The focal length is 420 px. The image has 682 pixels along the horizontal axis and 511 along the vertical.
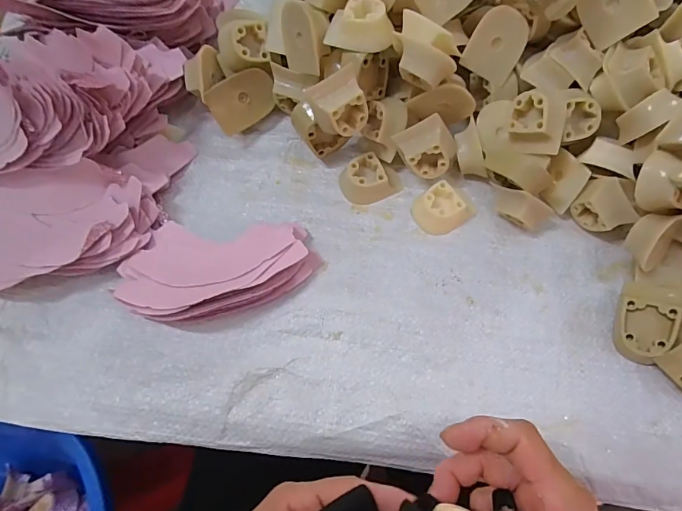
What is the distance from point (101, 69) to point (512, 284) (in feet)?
1.14

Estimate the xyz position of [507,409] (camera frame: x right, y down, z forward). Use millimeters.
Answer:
(120, 110, 293)

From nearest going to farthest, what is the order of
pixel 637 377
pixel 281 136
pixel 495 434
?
pixel 495 434 < pixel 637 377 < pixel 281 136

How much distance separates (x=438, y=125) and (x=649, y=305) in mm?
201

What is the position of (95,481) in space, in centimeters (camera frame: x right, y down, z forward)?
(-19.0, 17.8, 35.0)

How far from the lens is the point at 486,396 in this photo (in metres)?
0.30

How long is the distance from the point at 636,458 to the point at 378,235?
0.24 meters

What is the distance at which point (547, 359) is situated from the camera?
11.97 inches

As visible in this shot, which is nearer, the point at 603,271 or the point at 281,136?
the point at 603,271

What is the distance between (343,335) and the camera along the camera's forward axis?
0.32m

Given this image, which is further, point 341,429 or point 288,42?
point 288,42

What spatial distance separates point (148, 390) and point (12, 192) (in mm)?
184

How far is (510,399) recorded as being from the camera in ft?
0.97

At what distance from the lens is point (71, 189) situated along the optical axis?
341 mm

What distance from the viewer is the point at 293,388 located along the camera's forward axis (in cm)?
31.2

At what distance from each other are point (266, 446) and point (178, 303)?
117mm

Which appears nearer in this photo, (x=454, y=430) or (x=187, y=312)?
(x=454, y=430)

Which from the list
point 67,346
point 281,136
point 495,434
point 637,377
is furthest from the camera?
point 281,136

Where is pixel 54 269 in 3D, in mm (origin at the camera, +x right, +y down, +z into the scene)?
(-202, 10, 319)

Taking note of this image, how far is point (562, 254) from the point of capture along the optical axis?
330 millimetres

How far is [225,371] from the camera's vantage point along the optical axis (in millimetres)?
317

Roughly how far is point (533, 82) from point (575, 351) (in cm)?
20.7

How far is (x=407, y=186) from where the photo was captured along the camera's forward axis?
14.24 inches
